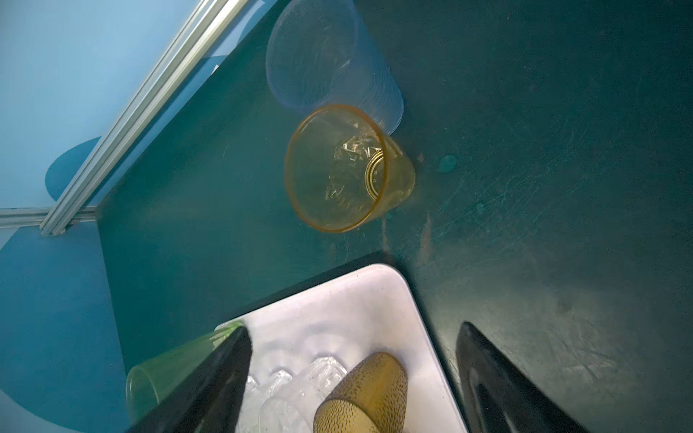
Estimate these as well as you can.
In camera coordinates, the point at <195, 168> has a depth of 46cm.
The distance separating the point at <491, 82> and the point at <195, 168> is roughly 49cm.
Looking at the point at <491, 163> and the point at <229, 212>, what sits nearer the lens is the point at <491, 163>.
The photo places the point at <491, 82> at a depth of 24cm.
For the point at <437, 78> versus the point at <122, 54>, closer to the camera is the point at <437, 78>.
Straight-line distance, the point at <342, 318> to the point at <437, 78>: 29cm.
